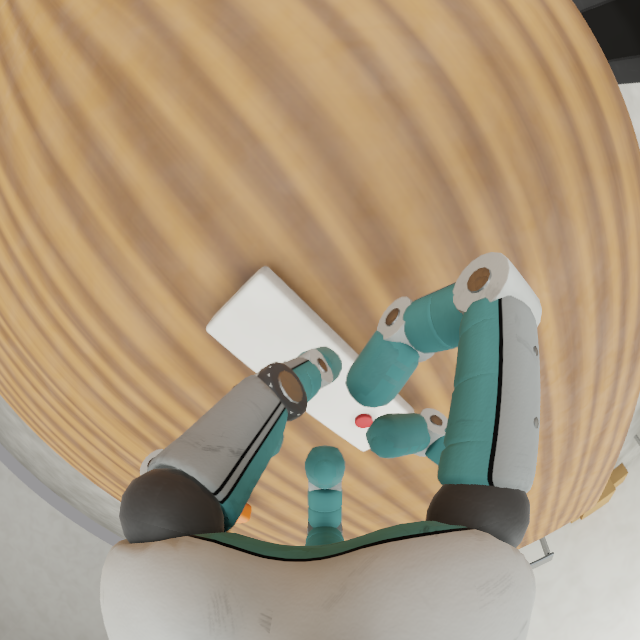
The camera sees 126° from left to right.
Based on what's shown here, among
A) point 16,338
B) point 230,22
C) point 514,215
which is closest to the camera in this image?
point 230,22

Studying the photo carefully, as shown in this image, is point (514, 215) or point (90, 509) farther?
point (90, 509)

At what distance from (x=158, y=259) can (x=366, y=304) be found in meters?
0.170

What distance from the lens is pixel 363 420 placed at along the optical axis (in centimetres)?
24.4

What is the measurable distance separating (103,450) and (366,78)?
59.1cm

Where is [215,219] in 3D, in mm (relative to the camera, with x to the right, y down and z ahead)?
(-75, -72, 191)

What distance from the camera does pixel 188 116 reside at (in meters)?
0.153

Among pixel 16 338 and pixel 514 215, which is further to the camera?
pixel 16 338

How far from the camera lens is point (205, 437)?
0.163 feet

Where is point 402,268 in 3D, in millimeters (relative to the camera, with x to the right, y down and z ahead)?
(61, -38, 206)

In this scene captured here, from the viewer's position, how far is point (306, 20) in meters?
0.119

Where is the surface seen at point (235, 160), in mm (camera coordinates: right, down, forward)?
(-57, -108, 171)

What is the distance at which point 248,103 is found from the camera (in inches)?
5.95

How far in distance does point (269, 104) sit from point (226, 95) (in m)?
0.032

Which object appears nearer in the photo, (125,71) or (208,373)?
(125,71)

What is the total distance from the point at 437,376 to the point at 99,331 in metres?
0.343

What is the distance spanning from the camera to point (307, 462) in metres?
0.116

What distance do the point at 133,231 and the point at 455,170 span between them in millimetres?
249

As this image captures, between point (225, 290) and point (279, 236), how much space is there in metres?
0.061

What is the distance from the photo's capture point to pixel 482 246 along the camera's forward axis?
194mm

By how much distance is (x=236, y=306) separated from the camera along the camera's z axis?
0.200 meters

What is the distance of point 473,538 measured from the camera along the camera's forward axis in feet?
0.086

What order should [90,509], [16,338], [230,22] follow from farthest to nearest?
[90,509] > [16,338] > [230,22]
